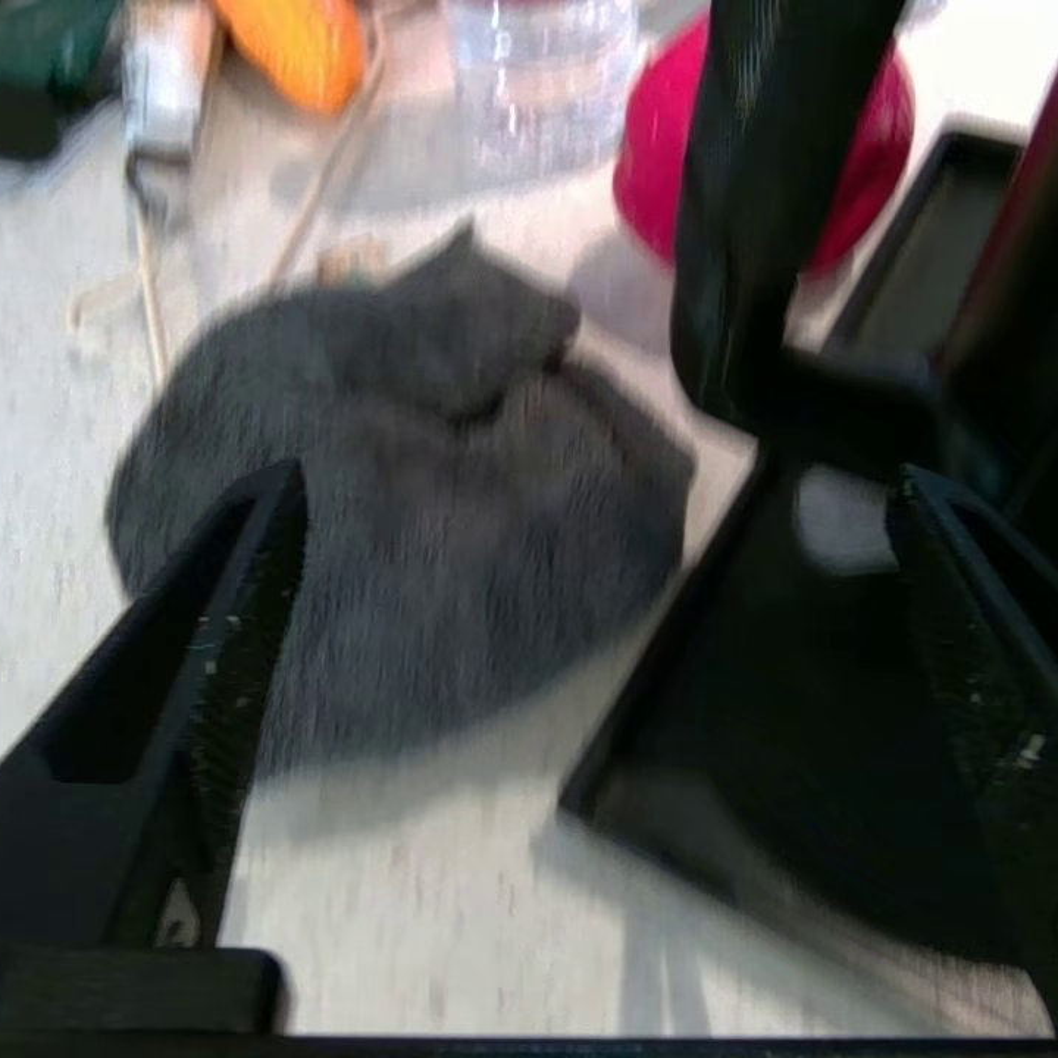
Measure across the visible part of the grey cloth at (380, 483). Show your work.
Actual size ≈ 10.3 cm
Endpoints: (253, 307), (529, 689)
Size in pixels = sqrt((529 - 253)^2 + (689 - 307)^2) = 471 px
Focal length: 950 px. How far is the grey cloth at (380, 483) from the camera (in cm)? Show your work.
Distance from the camera = focal length * actual size / size in pixels = 950 * 10.3 / 471 = 20.8 cm
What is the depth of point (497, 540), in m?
0.188
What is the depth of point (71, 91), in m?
0.374
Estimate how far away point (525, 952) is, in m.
0.186
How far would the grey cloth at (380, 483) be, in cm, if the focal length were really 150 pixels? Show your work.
Distance from the camera = focal length * actual size / size in pixels = 150 * 10.3 / 471 = 3.3 cm
